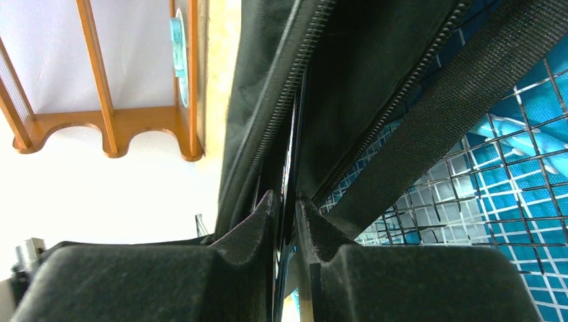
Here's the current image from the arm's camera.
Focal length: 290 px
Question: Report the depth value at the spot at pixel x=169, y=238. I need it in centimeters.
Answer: approx. 77.6 cm

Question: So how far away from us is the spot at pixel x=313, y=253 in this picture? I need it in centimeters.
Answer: approx. 7.1 cm

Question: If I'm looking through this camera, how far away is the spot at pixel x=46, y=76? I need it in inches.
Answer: approx. 21.1 in

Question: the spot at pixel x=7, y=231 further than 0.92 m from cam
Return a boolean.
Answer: false

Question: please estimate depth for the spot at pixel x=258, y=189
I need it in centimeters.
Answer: approx. 15.2 cm

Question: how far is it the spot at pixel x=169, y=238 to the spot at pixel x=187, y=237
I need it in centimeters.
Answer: approx. 4.6 cm

